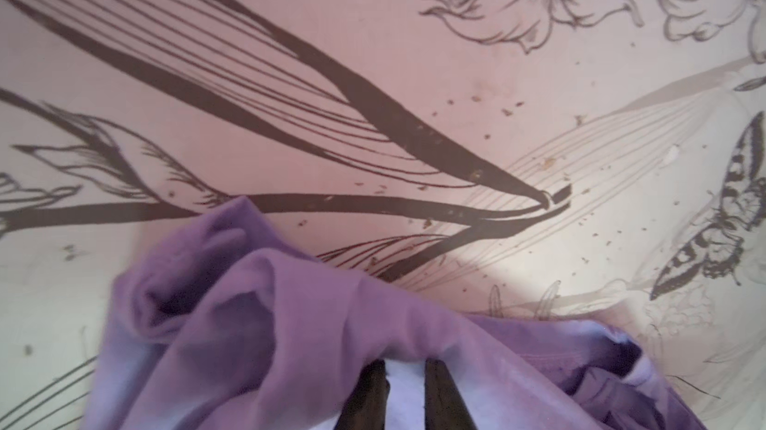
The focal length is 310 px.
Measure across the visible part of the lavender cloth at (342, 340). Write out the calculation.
True size ≈ 19.7 cm
Edges: (103, 340), (631, 340)
Size in pixels = 631 − 103 = 528 px
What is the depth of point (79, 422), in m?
0.093
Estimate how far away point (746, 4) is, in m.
0.116
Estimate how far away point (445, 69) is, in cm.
9.3
